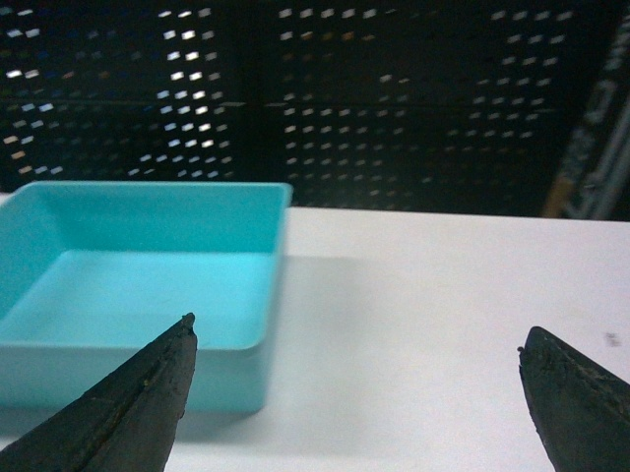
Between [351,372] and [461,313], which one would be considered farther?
[461,313]

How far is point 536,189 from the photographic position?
0.86 meters

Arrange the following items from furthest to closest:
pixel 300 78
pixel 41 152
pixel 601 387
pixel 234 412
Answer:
1. pixel 41 152
2. pixel 300 78
3. pixel 234 412
4. pixel 601 387

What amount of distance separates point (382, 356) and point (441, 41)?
0.59 metres

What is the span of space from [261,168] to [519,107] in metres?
0.54

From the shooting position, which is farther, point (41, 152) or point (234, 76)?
point (41, 152)

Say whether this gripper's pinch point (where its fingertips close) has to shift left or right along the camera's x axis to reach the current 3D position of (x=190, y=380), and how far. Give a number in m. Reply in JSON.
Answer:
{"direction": "left", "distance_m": 0.042}

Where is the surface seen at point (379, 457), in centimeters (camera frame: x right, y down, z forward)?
(4.7, 17.4, 31.8)

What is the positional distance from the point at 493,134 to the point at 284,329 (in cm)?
62.4

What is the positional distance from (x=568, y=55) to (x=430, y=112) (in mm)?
254

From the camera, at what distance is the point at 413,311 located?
1.457 feet

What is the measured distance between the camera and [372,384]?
0.37 metres

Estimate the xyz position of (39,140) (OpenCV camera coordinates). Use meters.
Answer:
(-0.625, -0.230, 0.866)

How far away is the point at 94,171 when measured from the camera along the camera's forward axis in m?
0.90

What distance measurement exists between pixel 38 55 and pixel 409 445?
928 mm

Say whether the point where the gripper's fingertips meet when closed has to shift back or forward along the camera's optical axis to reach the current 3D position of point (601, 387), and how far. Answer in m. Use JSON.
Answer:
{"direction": "back", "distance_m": 0.026}

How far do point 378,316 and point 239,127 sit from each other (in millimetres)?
550

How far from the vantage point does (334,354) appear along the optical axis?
0.40 metres

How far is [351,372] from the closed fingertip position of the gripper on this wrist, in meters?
0.30

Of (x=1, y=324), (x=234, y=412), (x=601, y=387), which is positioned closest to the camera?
(x=601, y=387)

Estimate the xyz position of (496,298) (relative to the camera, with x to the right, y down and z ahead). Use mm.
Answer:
(205, 64, 461)

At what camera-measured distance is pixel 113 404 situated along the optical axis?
0.07 m

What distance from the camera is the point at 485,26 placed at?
685mm

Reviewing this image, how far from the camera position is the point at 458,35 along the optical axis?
27.39 inches

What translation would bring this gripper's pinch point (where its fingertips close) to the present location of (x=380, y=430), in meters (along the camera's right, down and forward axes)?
(0.041, 0.137, 0.235)

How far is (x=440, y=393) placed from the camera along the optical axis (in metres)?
0.36

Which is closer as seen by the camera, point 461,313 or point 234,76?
point 461,313
